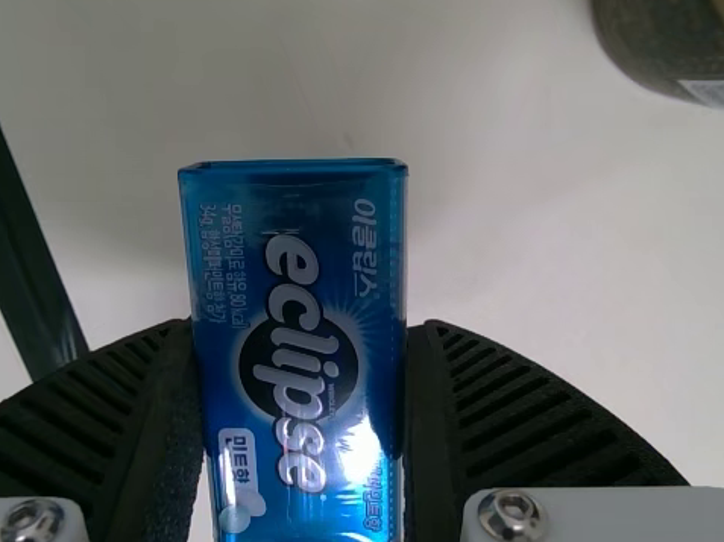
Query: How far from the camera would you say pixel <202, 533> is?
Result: Pixel <202, 533> sits about 183 mm away.
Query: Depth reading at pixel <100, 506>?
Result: 69 mm from the camera.
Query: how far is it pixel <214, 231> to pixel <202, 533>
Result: 125 mm
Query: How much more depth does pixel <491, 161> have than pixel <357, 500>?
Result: 59 mm more distance.
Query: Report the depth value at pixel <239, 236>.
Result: Somewhere near 99 mm.
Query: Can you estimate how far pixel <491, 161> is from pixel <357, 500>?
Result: approx 100 mm
